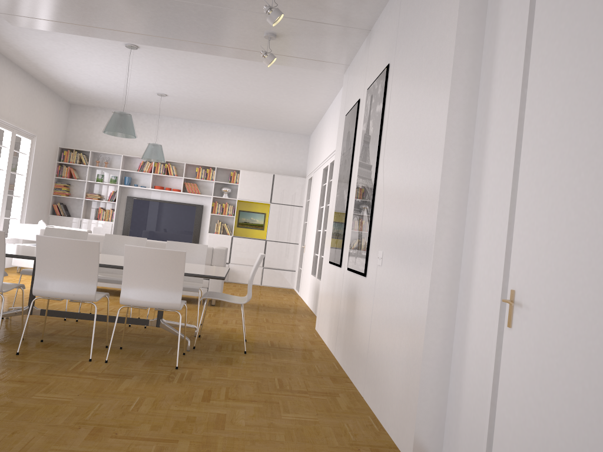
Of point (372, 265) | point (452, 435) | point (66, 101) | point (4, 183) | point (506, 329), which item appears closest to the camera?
point (506, 329)

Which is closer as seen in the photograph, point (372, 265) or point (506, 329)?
point (506, 329)

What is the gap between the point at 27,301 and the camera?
6.31 meters

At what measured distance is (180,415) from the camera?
10.2 feet

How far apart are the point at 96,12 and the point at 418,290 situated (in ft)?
15.7

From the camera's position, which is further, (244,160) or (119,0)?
(244,160)

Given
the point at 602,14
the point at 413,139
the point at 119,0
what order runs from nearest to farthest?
the point at 602,14
the point at 413,139
the point at 119,0

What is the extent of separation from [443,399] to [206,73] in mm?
6562

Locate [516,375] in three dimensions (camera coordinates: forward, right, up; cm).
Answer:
(211, 87, -65)

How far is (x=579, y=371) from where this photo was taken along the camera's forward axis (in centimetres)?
173

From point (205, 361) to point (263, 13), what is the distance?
11.1 feet

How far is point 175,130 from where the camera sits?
1174cm

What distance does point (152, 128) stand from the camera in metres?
11.7

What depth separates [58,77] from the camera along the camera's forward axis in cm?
937

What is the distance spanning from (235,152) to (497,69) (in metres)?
9.55

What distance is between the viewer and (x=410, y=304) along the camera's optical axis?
3.08 m

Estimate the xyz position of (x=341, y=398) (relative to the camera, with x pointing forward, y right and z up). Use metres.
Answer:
(3.82, 0.30, -1.34)

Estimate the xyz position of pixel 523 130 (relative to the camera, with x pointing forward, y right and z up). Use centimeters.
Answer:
(228, 97, 37)

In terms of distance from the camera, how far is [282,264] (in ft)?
37.7

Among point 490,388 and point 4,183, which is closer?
point 490,388

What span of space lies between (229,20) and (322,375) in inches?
145

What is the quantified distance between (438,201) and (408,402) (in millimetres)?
1130

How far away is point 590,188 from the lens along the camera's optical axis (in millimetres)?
1786
